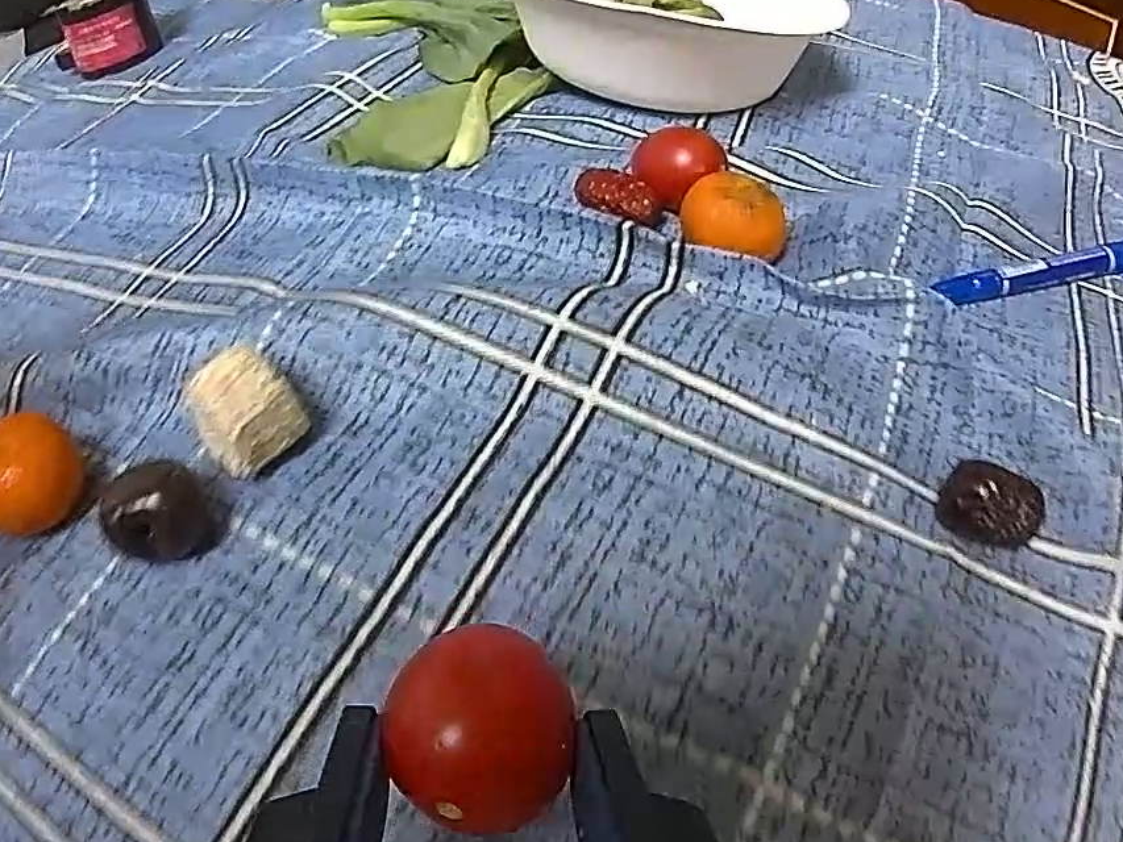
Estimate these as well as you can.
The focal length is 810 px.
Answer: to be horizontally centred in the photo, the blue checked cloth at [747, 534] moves left.
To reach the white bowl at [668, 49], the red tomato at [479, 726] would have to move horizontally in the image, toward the right.
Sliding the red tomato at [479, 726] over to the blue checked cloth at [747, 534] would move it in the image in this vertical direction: up.
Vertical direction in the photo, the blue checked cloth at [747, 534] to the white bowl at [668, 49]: up.
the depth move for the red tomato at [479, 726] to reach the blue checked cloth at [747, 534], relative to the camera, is farther
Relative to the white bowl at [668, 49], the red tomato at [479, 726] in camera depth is closer.
